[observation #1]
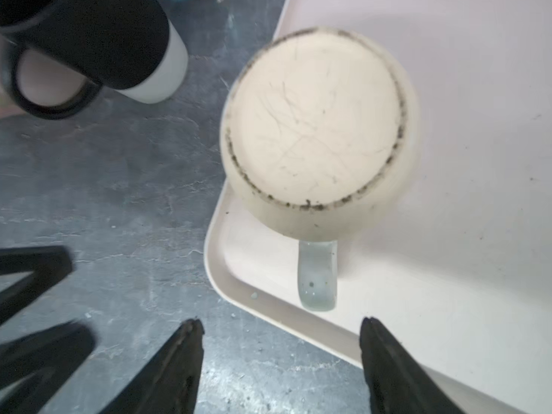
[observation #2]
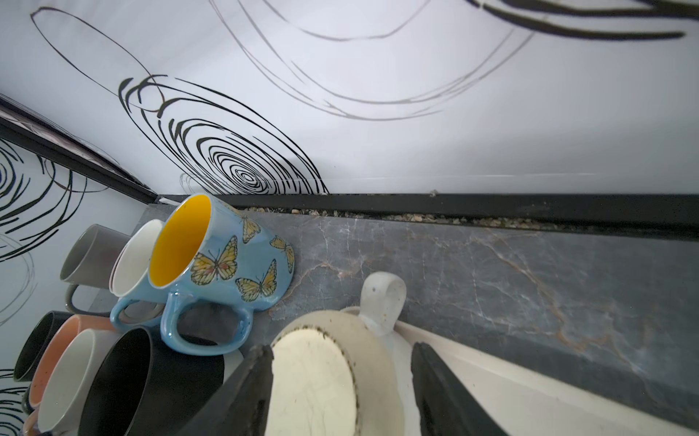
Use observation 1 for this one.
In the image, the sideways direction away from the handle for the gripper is right.
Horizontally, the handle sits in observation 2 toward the left.
